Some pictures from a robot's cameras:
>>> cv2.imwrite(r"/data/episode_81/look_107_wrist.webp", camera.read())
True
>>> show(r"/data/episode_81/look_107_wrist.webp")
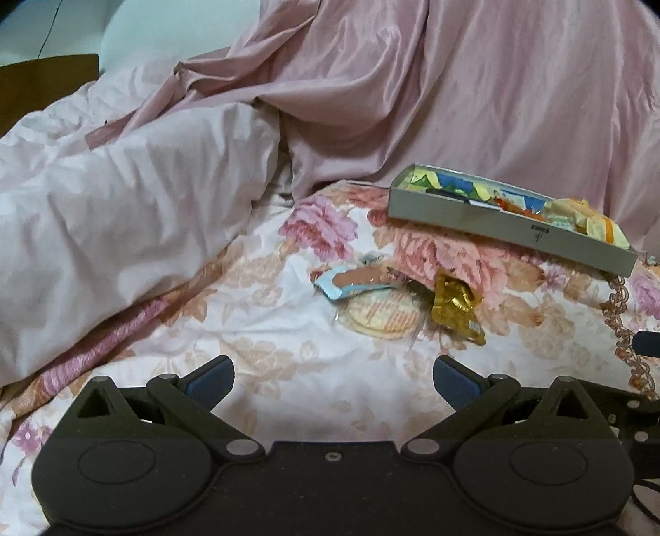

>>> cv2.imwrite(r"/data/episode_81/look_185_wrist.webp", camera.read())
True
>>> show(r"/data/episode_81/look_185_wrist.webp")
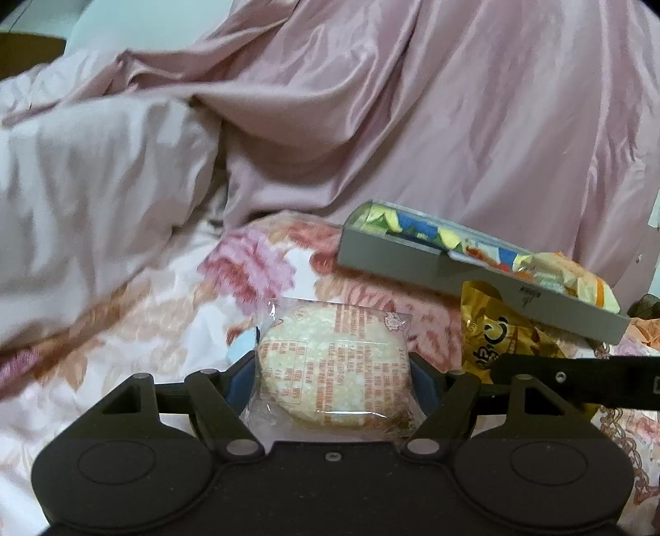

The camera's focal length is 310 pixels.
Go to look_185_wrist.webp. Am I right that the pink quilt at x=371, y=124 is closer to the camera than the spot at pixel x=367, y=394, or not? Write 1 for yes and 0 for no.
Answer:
0
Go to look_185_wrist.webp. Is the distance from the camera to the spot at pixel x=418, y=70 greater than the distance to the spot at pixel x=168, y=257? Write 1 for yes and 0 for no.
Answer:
1
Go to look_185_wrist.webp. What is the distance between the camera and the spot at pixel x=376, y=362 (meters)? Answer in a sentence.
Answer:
From where the picture was taken, the spot at pixel x=376, y=362 is about 0.127m away.
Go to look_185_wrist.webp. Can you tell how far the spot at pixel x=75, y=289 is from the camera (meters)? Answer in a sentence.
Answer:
The spot at pixel x=75, y=289 appears at a camera distance of 0.162m.
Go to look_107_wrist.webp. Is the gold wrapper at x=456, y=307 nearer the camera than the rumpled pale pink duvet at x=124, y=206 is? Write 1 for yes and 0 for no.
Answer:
0
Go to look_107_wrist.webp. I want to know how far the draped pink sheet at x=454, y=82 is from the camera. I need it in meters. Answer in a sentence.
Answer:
From where the picture was taken, the draped pink sheet at x=454, y=82 is about 0.518m away.
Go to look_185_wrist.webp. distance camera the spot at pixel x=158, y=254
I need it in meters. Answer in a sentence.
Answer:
Measured from the camera, the spot at pixel x=158, y=254 is 0.282m away.
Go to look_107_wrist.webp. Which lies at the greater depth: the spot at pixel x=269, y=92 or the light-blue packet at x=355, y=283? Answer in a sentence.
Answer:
Looking at the spot at pixel x=269, y=92 and the light-blue packet at x=355, y=283, the one further back is the spot at pixel x=269, y=92.
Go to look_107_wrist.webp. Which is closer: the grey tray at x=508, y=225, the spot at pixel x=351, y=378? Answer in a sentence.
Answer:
Comparing how far the grey tray at x=508, y=225 and the spot at pixel x=351, y=378 are from the camera, the nearer is the spot at pixel x=351, y=378.
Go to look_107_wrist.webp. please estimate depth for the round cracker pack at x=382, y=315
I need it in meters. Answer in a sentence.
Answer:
The round cracker pack at x=382, y=315 is at a depth of 0.270m.
